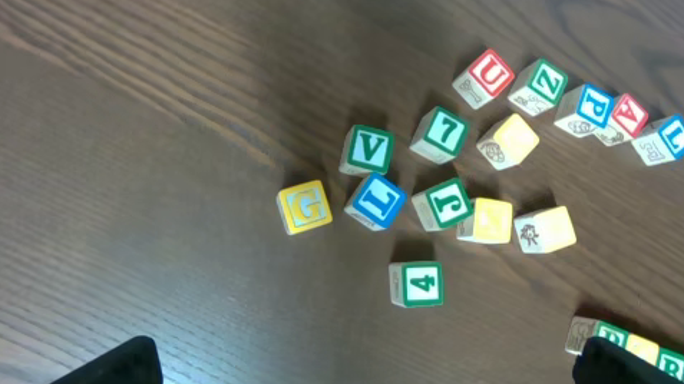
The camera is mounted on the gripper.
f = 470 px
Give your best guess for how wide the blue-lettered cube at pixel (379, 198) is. 3.2 cm
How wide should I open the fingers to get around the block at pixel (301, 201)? 3.2 cm
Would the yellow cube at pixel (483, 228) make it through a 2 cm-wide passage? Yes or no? no
